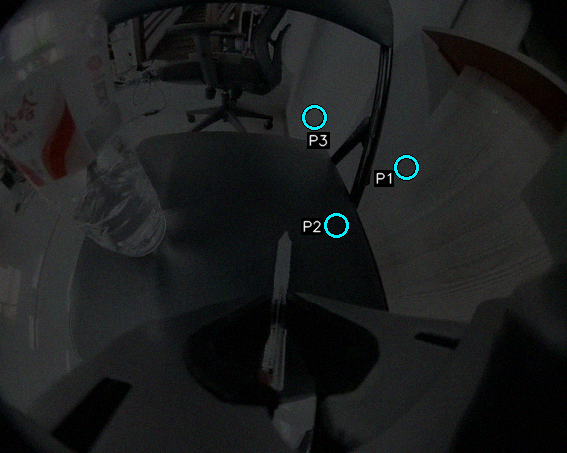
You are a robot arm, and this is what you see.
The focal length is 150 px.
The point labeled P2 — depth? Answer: 18.1 centimetres
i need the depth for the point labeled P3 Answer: 55.6 centimetres
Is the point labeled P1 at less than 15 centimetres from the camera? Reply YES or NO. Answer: NO
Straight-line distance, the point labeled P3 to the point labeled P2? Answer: 61.6 centimetres
